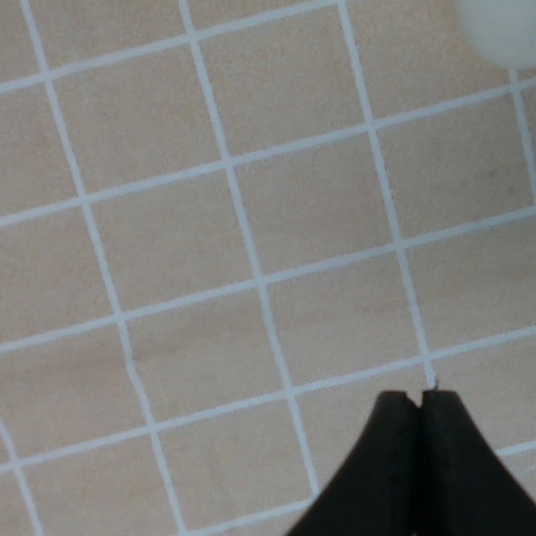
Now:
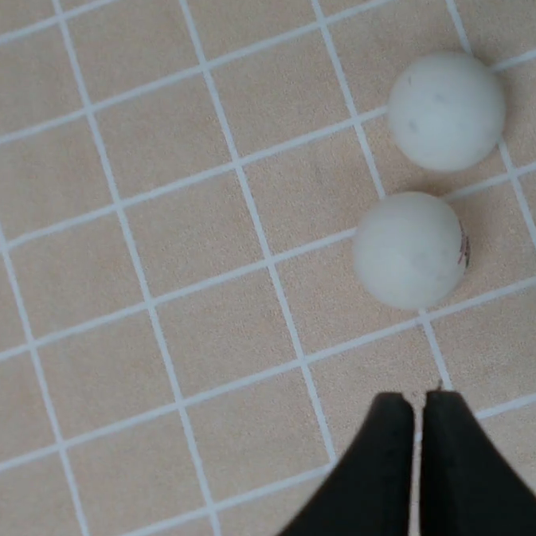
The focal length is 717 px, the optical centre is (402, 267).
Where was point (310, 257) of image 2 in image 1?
[388, 0]
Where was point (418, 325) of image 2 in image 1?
[507, 94]
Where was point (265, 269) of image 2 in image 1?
[334, 7]
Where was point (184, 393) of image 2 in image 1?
[231, 151]
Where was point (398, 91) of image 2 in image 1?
out of view
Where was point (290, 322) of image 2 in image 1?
[359, 78]
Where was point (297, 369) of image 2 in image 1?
[364, 135]
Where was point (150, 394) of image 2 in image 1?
[190, 148]
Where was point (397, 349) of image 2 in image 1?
[480, 120]
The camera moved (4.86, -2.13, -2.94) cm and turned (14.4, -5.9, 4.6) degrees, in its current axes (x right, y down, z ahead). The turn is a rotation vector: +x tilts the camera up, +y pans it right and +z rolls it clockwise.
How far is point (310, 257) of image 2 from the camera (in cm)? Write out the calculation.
In image 1: (388, 0)
Lens distortion: small
Without the rotation = (388, 0) rotated by (-14.4, 5.9, -4.6) degrees = (448, 190)
Shift in x = 448 - 310 = 138 px
Pixels from centre = 448 - 402 = 46 px
Depth = (focal length × move right - pixels from centre × move ahead) / shift = (717 × 4.86 - 46 × (-2.94)) / 138 = (3484.62 - (-135.24)) / 138 = 3619.86 / 138 = 26.2 cm
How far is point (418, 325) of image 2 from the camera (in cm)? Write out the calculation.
In image 1: (507, 94)
Lens distortion: small
Without the rotation = (507, 94) rotated by (-14.4, 5.9, -4.6) degrees = (573, 265)
Shift in x = 573 - 418 = 155 px
Pixels from centre = 573 - 402 = 171 px
Depth = (focal length × move right - pixels from centre × move ahead) / shift = (717 × 4.86 - 171 × (-2.94)) / 155 = (3484.62 - (-502.74)) / 155 = 3987.36 / 155 = 25.7 cm
